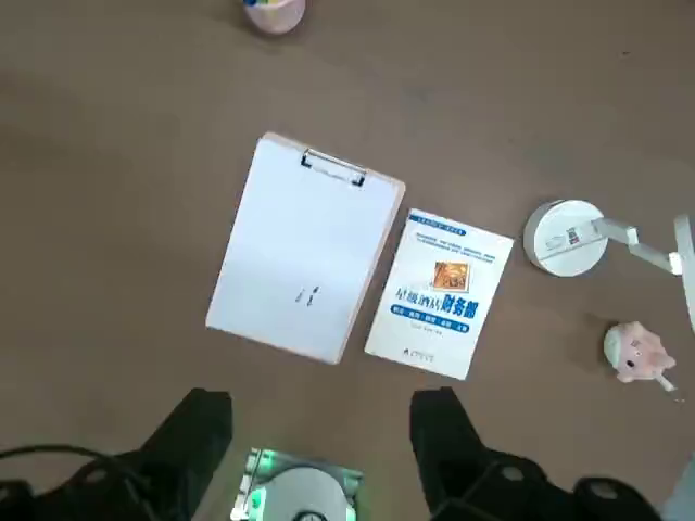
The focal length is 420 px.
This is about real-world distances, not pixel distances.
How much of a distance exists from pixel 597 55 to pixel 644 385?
556 millimetres

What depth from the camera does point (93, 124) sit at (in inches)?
23.23

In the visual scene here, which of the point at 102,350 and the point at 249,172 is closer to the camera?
the point at 249,172

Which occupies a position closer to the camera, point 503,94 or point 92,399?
point 503,94

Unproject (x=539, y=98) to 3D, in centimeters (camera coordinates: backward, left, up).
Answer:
(-61.9, -28.0, 24.8)

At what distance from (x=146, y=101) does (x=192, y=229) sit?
0.19 meters

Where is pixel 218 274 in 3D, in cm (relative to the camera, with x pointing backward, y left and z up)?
(-64.4, 20.2, -1.4)

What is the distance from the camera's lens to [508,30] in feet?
1.96

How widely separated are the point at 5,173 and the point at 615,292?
95.4cm

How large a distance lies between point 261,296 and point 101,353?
0.27m

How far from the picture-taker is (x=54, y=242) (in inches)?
24.42

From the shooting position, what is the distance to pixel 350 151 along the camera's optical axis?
619 mm

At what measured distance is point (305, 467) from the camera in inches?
28.30

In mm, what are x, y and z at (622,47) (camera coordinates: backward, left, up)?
(-612, -400, 321)

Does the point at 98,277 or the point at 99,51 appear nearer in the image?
the point at 99,51

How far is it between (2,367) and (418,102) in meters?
0.76

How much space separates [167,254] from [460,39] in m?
0.53

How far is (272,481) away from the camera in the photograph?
2.305 ft

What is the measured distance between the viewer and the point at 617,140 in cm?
64.0

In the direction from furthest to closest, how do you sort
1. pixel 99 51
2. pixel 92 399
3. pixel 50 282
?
pixel 92 399 → pixel 50 282 → pixel 99 51

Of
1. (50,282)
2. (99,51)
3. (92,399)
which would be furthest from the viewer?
(92,399)

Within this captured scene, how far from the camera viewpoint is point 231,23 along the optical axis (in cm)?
57.4

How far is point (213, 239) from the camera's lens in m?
0.63
